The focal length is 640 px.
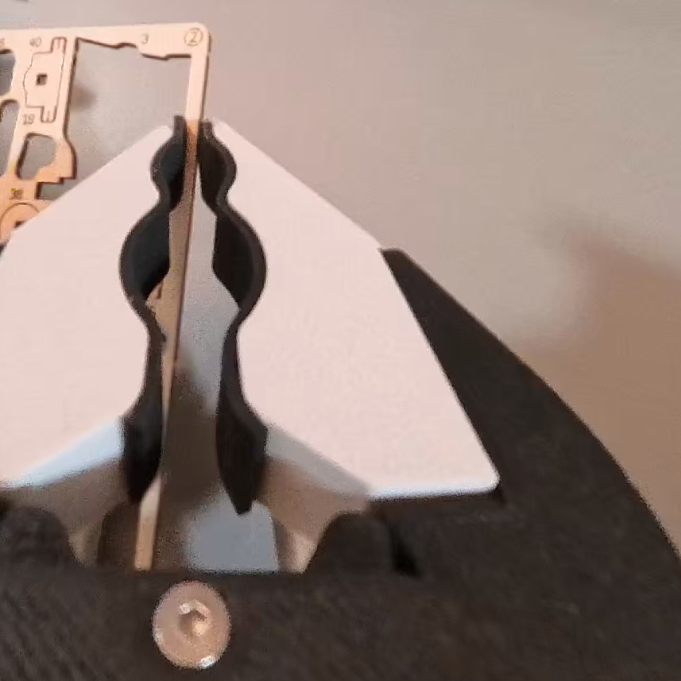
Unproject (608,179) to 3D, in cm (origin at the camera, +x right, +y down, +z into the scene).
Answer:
(7.2, -4.7, 19.1)

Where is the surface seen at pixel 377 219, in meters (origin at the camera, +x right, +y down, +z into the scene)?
(0.010, -0.035, 0.187)

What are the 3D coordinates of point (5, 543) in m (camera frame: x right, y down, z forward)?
(-0.031, 0.018, 0.059)

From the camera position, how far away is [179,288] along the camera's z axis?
0.445ft

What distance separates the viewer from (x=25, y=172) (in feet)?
0.46

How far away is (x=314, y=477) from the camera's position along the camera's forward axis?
0.07 m

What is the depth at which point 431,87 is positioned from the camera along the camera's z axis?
0.648 feet

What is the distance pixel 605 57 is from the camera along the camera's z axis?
0.659 feet

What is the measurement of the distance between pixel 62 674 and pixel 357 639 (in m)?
0.02

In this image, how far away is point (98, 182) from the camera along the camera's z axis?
99mm

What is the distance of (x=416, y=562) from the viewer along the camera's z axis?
68mm

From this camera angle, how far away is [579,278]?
0.606 feet

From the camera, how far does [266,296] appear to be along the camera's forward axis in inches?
3.43
